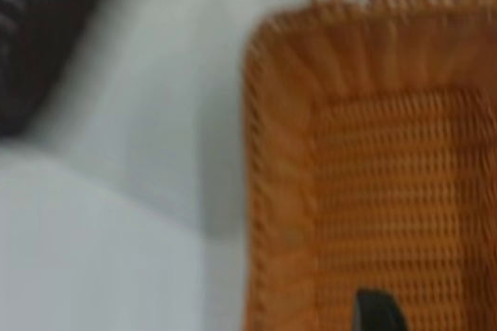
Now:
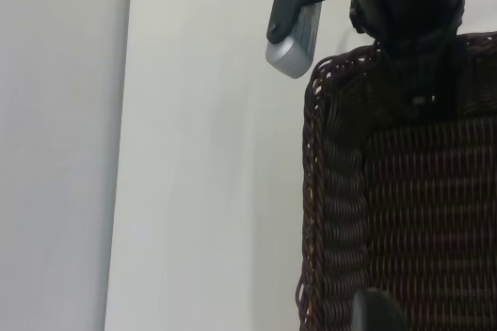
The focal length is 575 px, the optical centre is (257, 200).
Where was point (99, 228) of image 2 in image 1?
out of view
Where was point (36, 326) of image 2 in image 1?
out of view
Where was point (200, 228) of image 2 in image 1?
[88, 198]
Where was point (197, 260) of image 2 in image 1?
[87, 237]
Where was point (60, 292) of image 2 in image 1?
out of view
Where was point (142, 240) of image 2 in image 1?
[14, 215]
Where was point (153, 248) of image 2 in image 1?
[30, 225]
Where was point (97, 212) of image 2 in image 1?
out of view
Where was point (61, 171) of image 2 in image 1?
out of view
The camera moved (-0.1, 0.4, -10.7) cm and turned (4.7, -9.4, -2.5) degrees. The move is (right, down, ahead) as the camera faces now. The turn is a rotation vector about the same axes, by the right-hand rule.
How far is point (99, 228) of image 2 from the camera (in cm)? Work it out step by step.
Same point in image 1: out of view, so can't triangulate
Depth ~ 68.6 cm
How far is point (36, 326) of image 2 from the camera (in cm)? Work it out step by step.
Same point in image 1: out of view, so can't triangulate
Depth ~ 60.1 cm
